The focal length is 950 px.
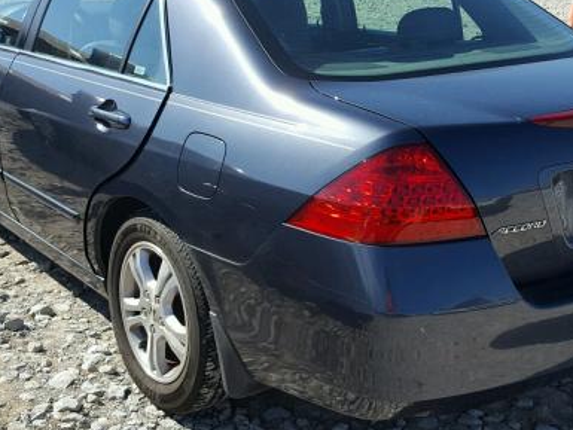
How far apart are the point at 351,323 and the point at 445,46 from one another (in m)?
1.28

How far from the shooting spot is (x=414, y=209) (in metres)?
2.53

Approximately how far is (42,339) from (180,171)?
4.64 feet

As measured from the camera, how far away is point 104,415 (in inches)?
137

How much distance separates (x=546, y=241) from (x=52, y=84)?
6.88ft

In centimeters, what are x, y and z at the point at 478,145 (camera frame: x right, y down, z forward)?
(53, -19, 260)

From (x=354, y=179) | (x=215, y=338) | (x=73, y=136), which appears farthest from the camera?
(x=73, y=136)

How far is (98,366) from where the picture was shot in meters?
3.82

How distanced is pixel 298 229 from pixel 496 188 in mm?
561

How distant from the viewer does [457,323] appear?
8.37 ft

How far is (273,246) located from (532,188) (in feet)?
2.47

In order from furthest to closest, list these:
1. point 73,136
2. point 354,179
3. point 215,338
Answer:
point 73,136
point 215,338
point 354,179

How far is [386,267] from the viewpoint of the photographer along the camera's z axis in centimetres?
251

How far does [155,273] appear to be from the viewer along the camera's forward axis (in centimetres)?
341

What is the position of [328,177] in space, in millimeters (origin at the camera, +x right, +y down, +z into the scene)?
(115, -103, 2611)

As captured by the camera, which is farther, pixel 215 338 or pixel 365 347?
pixel 215 338

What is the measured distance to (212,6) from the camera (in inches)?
127

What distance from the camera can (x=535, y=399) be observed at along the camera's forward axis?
11.7 feet

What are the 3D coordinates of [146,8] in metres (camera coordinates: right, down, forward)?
(-0.52, -0.77, 3.50)

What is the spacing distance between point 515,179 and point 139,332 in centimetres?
163

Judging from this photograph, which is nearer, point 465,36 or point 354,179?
point 354,179

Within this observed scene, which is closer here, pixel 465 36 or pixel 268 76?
pixel 268 76

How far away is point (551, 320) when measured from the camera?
2677 mm
